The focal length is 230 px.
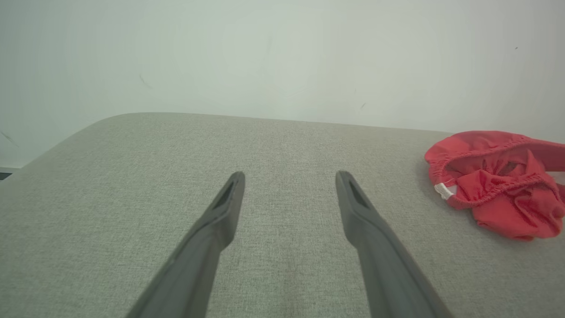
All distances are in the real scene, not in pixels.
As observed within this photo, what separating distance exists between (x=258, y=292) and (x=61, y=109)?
762mm

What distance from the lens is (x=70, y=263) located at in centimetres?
17.5

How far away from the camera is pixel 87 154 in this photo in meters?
0.309

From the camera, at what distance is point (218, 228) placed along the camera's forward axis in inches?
3.13

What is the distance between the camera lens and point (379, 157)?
1.124 ft

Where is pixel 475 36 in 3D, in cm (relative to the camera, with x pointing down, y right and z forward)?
(-31.3, 49.0, 55.4)

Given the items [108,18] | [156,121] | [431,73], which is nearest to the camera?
[156,121]

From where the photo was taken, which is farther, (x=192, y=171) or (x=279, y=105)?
(x=279, y=105)

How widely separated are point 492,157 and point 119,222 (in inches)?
16.41

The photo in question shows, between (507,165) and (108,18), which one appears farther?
(108,18)

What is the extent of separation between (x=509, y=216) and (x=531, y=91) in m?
0.699

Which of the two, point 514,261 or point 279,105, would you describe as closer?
point 514,261

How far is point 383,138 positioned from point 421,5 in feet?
1.204

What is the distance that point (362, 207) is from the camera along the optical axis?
82mm

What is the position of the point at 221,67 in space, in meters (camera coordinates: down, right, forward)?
(-0.228, -0.153, 0.572)

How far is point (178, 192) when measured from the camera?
248mm

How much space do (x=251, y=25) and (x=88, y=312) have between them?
1.881ft

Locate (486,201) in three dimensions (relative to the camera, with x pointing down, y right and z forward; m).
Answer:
(0.045, 0.220, 0.228)

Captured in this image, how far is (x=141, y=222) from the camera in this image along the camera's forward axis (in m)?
0.212

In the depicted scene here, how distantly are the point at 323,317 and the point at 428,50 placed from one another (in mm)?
665

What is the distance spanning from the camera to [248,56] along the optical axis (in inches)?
22.15

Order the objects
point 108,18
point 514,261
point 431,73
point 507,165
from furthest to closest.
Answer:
point 431,73
point 108,18
point 507,165
point 514,261

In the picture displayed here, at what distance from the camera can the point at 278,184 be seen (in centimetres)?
26.7
